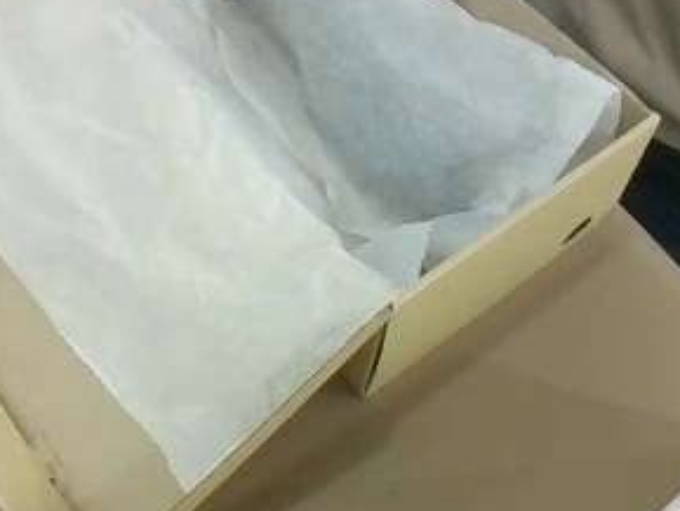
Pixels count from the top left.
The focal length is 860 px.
(1) Guess how far the spot at (314, 5) is from the lens. [centimetres] Round it.
Solution: approximately 51 centimetres
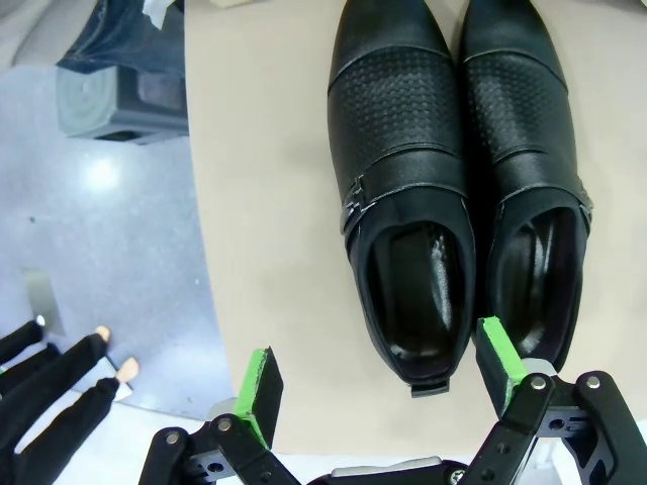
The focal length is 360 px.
(2) Guess how far the spot at (533, 45) is from the lens. [centimetres] Round it.
Solution: approximately 18 centimetres
